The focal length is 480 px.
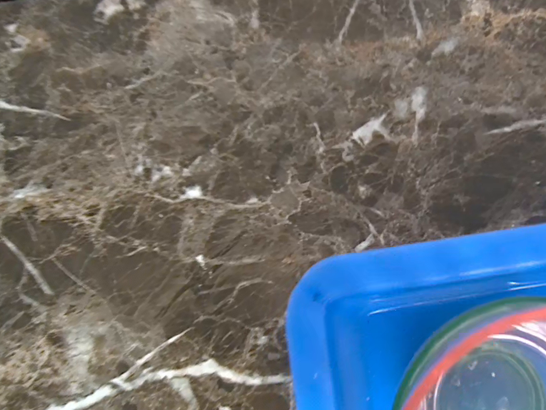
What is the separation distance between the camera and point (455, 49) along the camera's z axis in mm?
244

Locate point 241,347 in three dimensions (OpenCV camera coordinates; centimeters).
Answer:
(-1.5, 6.8, 24.4)

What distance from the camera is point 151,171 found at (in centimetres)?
27.4

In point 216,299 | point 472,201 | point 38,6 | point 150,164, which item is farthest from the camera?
point 38,6

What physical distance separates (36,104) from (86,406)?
15.5cm

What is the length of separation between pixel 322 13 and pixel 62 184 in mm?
163

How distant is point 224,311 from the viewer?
249 millimetres

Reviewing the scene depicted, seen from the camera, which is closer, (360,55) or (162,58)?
(360,55)

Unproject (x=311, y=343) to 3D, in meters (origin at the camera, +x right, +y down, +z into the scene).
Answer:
(0.012, 0.039, 0.140)

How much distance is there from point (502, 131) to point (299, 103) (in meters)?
0.105

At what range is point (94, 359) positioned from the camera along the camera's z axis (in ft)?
0.859

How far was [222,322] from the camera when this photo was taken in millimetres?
249

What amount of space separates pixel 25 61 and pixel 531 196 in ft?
0.921

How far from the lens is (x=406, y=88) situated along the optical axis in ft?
0.811

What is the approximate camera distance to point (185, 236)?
26.2 cm

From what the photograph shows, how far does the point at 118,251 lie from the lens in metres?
0.270

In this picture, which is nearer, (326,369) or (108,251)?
(326,369)

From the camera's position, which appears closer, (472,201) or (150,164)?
(472,201)

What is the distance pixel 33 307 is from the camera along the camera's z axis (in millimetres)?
276

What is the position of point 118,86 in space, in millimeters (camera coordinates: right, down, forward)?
(-79, -57, 288)

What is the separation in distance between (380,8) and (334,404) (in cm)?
19.9

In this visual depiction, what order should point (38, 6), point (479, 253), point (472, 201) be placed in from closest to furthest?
point (479, 253) < point (472, 201) < point (38, 6)

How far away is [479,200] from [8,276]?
24.9 centimetres
